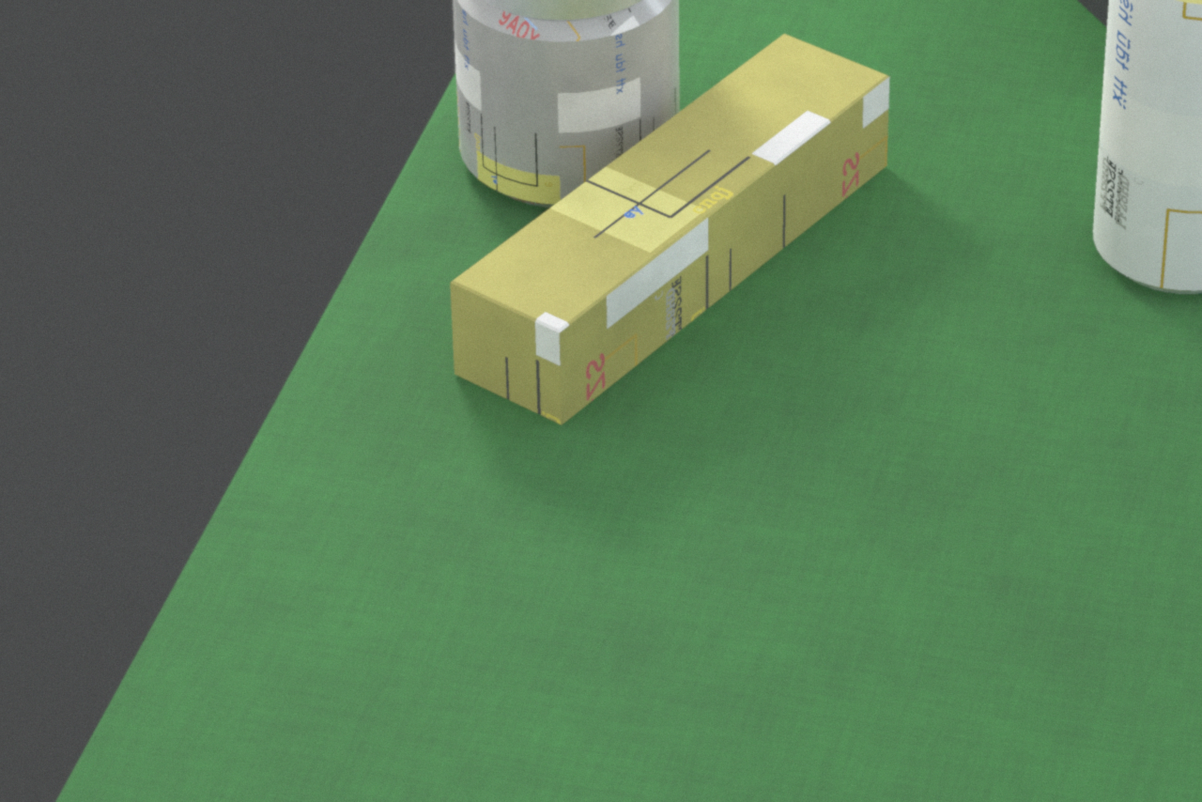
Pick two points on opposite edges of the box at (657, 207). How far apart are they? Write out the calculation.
Physical size ≈ 6.1 cm
Endpoints: (618, 158), (726, 293)
Size in the image = √((726 - 618)² + (293 - 158)²) = 173 px
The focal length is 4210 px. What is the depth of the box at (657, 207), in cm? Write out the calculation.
Depth = focal length × physical size / size in the image = 4210 × 6.1 / 173 = 148.4 cm
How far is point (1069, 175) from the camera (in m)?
1.544
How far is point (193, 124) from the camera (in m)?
3.257
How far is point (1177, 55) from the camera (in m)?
1.420
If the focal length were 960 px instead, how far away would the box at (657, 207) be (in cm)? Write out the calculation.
Depth = focal length × physical size / size in the image = 960 × 6.1 / 173 = 33.8 cm
